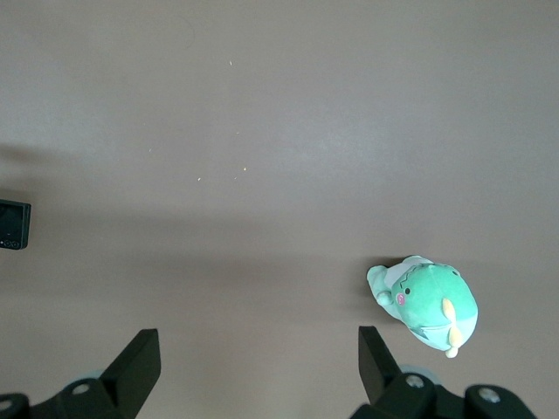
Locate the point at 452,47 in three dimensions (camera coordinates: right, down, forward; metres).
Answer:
(0.284, -0.272, 0.558)

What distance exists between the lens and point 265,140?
22.80 inches

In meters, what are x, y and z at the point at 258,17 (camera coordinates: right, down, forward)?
(-0.038, -0.322, 0.557)

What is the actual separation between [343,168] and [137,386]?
19.80 inches

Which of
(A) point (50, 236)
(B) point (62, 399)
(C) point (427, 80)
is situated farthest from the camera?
(A) point (50, 236)

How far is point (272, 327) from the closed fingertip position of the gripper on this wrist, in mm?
475

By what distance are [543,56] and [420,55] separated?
0.667ft

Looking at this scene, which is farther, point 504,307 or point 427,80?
point 504,307

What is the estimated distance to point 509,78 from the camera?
56.1 centimetres

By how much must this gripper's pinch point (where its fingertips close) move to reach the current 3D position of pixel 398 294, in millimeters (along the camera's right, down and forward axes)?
(170, 55, 296)

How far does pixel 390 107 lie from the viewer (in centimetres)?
57.0

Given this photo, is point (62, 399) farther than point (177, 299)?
No

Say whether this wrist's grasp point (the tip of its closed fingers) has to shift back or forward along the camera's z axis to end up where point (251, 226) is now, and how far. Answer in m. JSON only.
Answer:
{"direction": "forward", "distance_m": 0.431}

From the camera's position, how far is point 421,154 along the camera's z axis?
57.7 cm

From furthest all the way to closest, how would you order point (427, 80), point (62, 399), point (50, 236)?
point (50, 236) → point (427, 80) → point (62, 399)

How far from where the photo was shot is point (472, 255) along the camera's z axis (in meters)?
0.59

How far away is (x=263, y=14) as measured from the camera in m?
0.56

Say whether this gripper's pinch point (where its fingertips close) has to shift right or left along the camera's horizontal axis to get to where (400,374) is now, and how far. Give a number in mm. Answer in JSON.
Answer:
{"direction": "right", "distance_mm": 50}

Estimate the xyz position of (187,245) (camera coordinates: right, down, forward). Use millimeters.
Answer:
(-167, 62, 600)

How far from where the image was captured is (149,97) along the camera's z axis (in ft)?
1.88

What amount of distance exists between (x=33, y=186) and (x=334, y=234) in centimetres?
53.8

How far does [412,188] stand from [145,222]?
472 mm

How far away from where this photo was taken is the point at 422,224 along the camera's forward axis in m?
0.59

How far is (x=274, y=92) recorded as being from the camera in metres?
0.57

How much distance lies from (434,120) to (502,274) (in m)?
0.30

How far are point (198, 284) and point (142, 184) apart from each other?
0.20 metres
